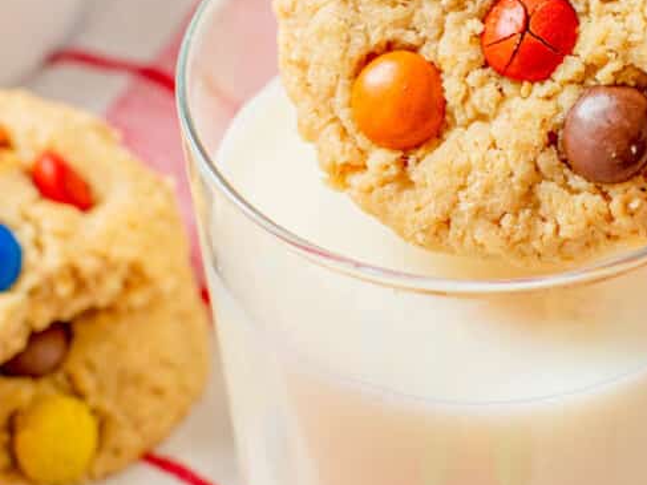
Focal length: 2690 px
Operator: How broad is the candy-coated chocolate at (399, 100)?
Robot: approx. 0.5 inches
